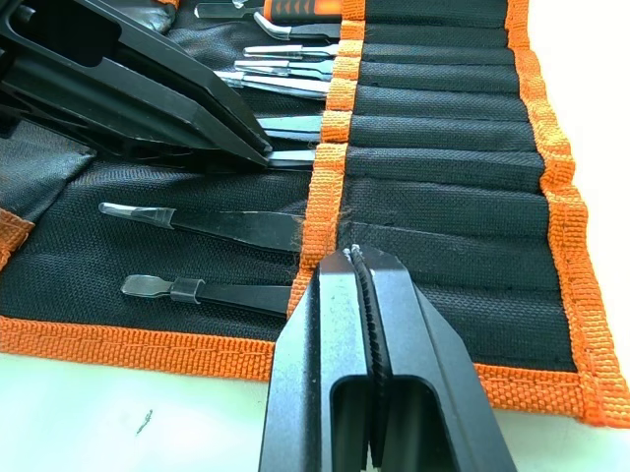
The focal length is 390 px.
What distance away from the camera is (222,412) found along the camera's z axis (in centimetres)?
9.6

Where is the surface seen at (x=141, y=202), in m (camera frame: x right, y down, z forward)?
(-0.057, -0.010, 0.124)

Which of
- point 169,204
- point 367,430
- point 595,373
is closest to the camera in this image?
point 367,430

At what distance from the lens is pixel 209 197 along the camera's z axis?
0.123 metres

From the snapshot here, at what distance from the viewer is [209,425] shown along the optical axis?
95 mm

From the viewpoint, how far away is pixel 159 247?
11.9cm

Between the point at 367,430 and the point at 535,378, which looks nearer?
the point at 367,430

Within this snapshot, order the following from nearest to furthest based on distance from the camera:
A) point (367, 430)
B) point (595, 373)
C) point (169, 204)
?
point (367, 430), point (595, 373), point (169, 204)

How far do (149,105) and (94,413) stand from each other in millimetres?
80

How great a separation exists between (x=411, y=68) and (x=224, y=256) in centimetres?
10.1

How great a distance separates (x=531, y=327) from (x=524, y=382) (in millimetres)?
14

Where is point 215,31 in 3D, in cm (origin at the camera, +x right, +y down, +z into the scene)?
(-4.4, -8.8, 16.5)

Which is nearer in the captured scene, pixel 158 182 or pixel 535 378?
pixel 535 378

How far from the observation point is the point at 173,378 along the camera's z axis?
96 millimetres

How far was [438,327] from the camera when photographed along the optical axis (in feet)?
0.216

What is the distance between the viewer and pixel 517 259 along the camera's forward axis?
0.104m

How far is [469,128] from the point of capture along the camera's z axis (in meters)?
0.125

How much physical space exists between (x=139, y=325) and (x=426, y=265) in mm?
81

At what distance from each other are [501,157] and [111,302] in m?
0.122

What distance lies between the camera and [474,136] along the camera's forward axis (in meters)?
0.123

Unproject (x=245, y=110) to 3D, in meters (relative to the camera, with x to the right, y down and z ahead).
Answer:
(-0.021, -0.037, 0.115)

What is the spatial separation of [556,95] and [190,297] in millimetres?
138

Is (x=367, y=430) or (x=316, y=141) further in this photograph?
(x=316, y=141)
